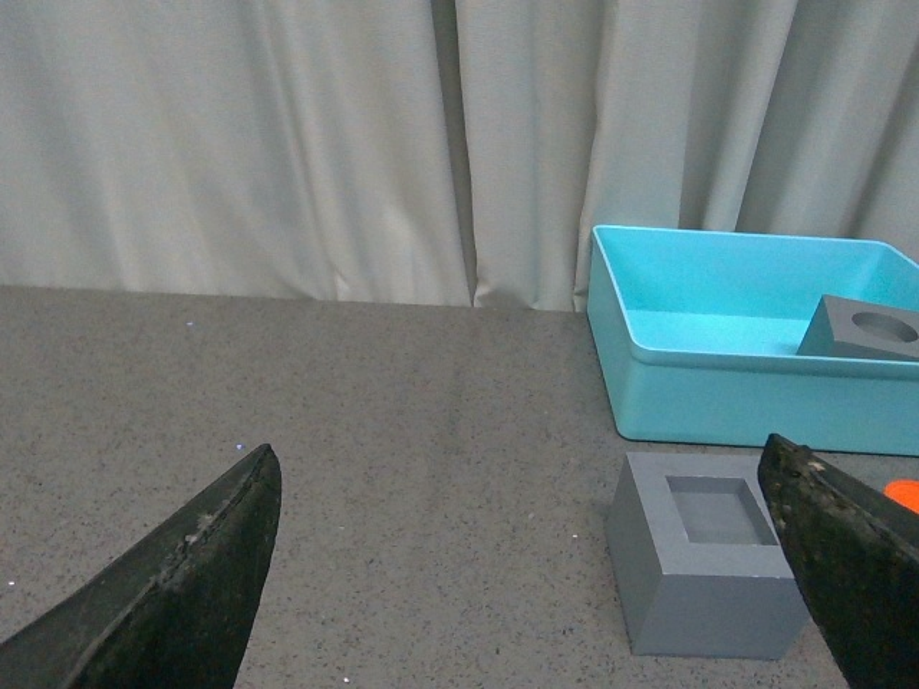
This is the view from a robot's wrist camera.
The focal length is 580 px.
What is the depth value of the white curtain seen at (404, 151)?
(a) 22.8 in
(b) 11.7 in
a
